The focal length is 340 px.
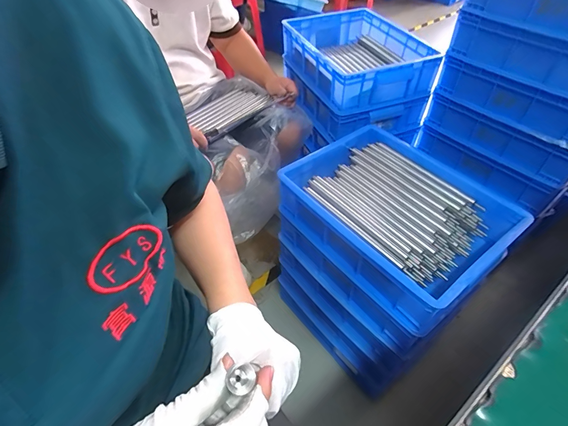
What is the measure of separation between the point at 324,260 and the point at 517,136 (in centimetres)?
57.3

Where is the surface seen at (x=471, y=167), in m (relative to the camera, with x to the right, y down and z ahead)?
(0.535, -0.130, 0.966)

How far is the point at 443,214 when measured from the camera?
665 millimetres

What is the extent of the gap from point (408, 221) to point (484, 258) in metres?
0.159

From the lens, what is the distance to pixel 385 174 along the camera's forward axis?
2.441ft

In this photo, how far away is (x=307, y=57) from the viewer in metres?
0.934

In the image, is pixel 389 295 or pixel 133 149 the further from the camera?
pixel 389 295

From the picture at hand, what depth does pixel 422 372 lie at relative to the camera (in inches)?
38.92

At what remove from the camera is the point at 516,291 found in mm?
1018

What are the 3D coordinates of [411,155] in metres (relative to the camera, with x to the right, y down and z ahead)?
(0.287, -0.129, 0.762)

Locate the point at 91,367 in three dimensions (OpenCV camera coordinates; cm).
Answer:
(-10.7, 8.6, 18.7)

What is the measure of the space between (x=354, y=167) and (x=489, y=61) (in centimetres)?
41.4

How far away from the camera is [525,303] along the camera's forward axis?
995mm

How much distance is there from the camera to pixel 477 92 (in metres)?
0.858

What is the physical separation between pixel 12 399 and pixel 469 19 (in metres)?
0.991

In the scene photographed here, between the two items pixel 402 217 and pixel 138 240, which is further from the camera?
pixel 402 217

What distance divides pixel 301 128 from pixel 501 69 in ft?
1.643

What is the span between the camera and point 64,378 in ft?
0.579

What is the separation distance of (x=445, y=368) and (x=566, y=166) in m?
0.612

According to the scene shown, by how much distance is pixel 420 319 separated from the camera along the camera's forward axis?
0.567m

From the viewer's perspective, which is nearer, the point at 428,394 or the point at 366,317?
the point at 366,317

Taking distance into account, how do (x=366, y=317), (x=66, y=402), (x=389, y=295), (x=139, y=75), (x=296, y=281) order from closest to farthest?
(x=66, y=402) → (x=139, y=75) → (x=389, y=295) → (x=366, y=317) → (x=296, y=281)

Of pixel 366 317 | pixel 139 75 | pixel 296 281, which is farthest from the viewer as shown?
pixel 296 281
